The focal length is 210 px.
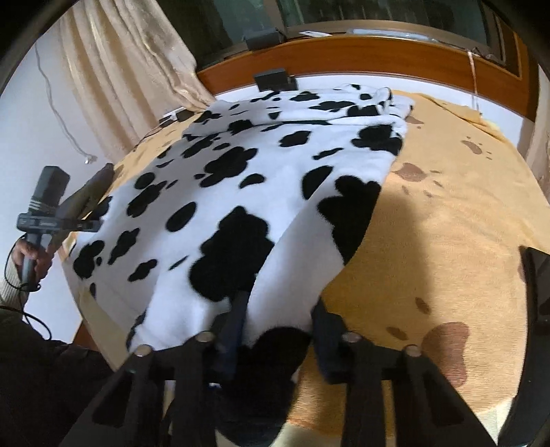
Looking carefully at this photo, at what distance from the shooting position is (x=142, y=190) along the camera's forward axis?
29.4cm

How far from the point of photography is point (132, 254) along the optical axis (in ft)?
0.64

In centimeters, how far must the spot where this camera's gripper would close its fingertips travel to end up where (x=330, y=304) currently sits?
3.4

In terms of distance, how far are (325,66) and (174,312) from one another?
24.97 inches

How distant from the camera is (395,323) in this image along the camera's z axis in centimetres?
10.9

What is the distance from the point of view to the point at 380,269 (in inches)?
5.30

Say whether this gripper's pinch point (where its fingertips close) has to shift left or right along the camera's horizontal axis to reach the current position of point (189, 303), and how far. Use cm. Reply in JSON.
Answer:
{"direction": "left", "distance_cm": 5.5}

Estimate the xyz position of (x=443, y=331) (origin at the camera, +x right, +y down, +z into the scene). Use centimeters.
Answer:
(10.6, 5.8, 9.4)

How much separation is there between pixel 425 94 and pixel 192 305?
65.6cm

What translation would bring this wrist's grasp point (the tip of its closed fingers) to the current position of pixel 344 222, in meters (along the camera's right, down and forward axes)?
(0.042, -0.048, 0.002)

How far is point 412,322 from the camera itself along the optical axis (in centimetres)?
10.6

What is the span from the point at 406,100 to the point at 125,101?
1.10 m

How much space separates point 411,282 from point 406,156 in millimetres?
169

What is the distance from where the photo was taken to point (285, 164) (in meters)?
0.22

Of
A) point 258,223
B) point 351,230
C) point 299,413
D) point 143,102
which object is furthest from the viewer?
point 143,102

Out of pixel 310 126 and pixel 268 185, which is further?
pixel 310 126

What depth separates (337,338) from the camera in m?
0.08

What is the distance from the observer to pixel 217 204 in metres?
0.21

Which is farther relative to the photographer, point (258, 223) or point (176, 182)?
point (176, 182)

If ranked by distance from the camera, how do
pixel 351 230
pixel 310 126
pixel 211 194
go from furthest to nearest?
pixel 310 126 → pixel 211 194 → pixel 351 230

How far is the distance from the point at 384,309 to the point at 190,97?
2.740 feet

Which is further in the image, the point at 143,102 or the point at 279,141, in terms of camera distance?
the point at 143,102

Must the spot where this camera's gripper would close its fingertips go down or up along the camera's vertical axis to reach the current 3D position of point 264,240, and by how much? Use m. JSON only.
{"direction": "up", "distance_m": 0.036}

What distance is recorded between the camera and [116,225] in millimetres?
247

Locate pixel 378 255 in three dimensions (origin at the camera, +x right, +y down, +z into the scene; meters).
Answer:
(0.075, 0.011, 0.142)

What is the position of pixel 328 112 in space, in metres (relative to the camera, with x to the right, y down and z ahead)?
(0.075, -0.186, 0.264)

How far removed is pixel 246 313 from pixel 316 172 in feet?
0.48
